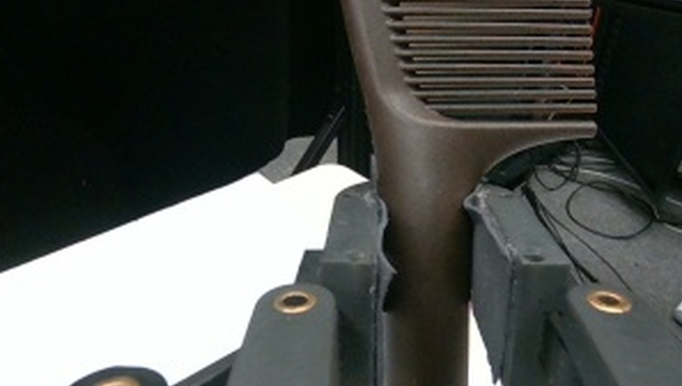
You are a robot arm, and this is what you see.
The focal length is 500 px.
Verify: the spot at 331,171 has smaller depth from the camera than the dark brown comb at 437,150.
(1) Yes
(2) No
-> (2) No
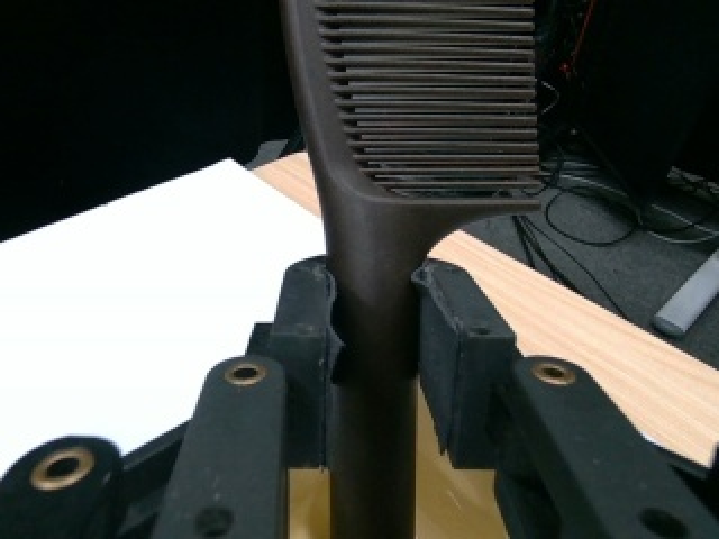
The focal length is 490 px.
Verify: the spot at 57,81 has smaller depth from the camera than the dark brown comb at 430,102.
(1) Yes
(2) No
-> (2) No
